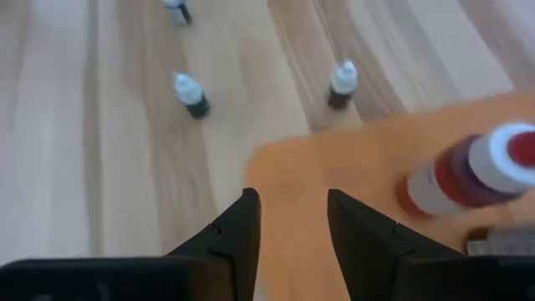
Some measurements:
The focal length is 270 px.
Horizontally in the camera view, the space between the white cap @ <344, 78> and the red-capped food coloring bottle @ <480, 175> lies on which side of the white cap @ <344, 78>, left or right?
Right
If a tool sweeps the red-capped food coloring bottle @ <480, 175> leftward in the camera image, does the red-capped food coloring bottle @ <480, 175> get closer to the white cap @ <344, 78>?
Yes
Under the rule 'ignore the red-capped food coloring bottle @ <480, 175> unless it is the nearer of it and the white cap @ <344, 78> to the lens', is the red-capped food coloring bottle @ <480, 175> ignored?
No
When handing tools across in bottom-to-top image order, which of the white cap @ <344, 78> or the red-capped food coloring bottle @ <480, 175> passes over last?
The white cap
